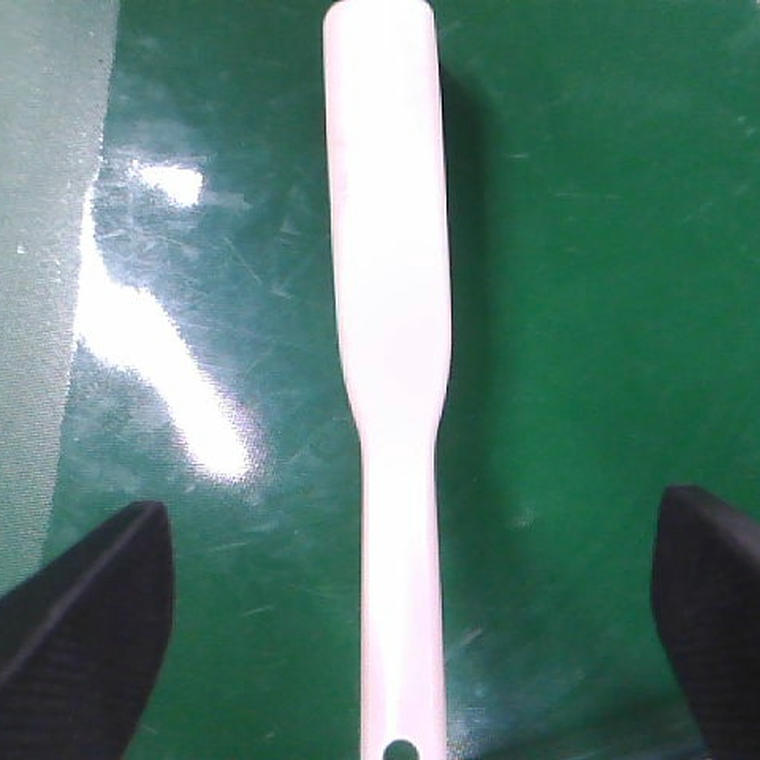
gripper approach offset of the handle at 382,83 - 18.1 centimeters
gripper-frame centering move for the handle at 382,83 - left by 0.8 centimeters / up by 6.2 centimeters
